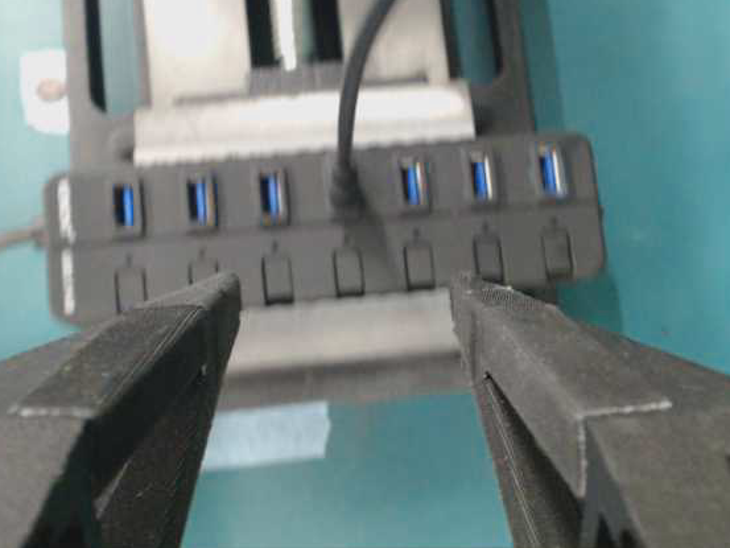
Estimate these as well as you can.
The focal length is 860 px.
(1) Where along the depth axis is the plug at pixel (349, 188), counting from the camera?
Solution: That's 23.5 cm.
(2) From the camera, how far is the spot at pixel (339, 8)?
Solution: It's roughly 28.8 cm from the lens.
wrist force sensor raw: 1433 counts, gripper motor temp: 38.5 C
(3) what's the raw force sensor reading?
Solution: The wrist force sensor reads 1433 counts.
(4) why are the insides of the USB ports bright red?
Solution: They aren't red, the insides of the ports are blue.
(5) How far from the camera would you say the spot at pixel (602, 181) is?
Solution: Depth: 31.6 cm.
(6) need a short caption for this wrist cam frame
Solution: Gripper over a multi-port USB hub
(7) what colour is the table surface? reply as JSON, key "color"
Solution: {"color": "teal"}
